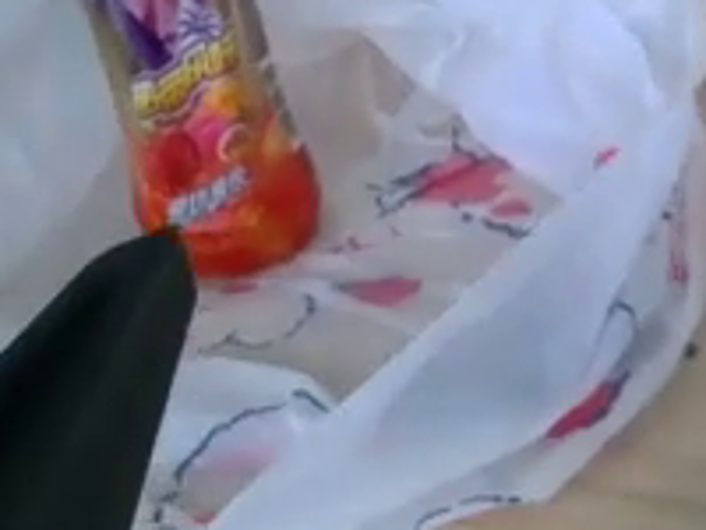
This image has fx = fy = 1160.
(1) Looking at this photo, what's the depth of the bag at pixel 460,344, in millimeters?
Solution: Maybe 313 mm.
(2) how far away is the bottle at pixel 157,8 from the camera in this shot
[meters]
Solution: I'd say 0.386 m.
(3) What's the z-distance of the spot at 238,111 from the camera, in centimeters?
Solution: It's roughly 40.9 cm from the lens.
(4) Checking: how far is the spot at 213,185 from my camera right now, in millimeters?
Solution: Looks like 417 mm.
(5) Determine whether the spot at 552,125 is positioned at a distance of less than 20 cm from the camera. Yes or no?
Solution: No.
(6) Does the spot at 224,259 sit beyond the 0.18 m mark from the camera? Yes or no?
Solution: Yes.
